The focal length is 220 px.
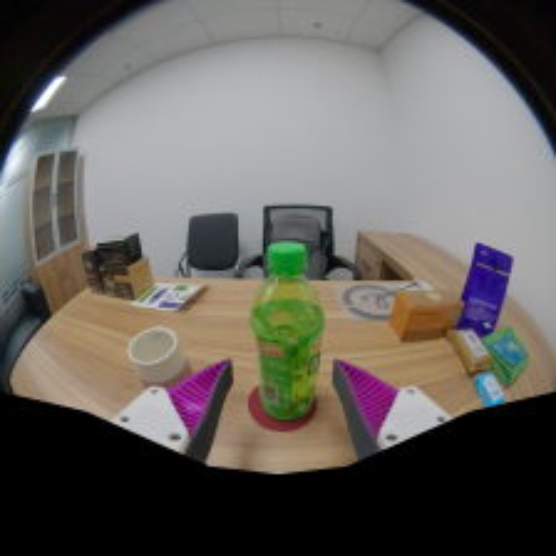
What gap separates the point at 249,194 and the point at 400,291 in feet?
4.406

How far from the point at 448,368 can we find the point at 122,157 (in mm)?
2364

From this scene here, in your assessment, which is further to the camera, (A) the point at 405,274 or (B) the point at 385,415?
(A) the point at 405,274

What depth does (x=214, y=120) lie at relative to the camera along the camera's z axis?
4.096 feet

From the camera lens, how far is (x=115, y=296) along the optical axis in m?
0.494

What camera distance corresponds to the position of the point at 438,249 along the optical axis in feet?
3.161

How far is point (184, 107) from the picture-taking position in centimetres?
118.5

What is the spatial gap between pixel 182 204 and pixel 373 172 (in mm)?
1476

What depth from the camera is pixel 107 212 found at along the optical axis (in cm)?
152.5

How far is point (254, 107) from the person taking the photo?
3.979 feet

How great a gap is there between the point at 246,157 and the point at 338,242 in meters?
0.921

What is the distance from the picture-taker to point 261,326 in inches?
6.18

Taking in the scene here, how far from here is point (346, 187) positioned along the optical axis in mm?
1424

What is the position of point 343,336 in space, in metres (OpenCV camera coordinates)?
(0.118, 0.109, 0.377)

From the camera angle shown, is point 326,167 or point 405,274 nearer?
point 405,274

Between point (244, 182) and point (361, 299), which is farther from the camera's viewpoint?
point (244, 182)

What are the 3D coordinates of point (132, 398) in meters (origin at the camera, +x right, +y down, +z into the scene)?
(-0.215, 0.178, 0.221)

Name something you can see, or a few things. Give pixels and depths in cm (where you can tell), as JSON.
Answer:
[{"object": "wooden table", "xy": [100, 343], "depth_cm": 31.5}, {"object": "purple carton", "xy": [487, 286]}, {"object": "red coaster", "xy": [281, 425], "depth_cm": 21.5}, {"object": "brown box", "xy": [423, 313], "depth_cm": 32.0}, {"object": "white cup", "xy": [157, 351], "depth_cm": 26.9}, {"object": "green plastic bottle", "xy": [286, 331], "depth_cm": 15.1}]
